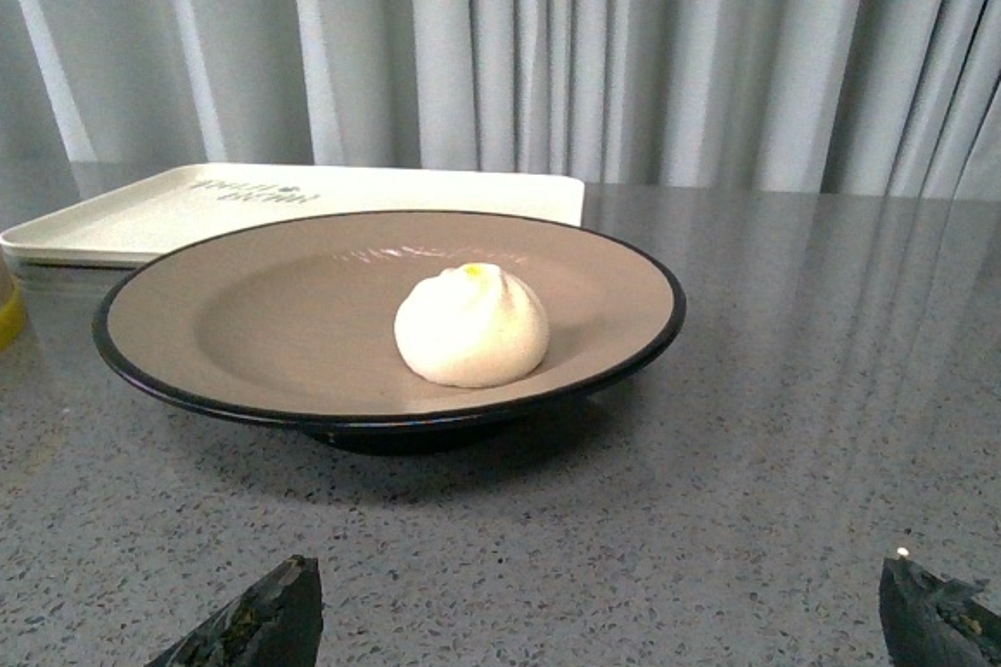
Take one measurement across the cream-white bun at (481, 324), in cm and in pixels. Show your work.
Real size ≈ 5.6 cm
Edges: (399, 345), (543, 309)
Apparent size = √((543 - 399)² + (345 - 309)²) = 148 px
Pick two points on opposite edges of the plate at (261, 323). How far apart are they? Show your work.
Real size ≈ 20.9 cm
Edges: (106, 360), (679, 284)
Apparent size = √((679 - 106)² + (360 - 284)²) = 578 px
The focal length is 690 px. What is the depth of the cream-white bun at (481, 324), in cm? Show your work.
Depth = focal length × real size / apparent size = 690 × 5.6 / 148 = 26.1 cm
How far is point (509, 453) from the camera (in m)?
0.263
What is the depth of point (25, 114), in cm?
73.8
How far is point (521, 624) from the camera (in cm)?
18.9
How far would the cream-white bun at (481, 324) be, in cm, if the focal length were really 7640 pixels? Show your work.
Depth = focal length × real size / apparent size = 7640 × 5.6 / 148 = 289.1 cm
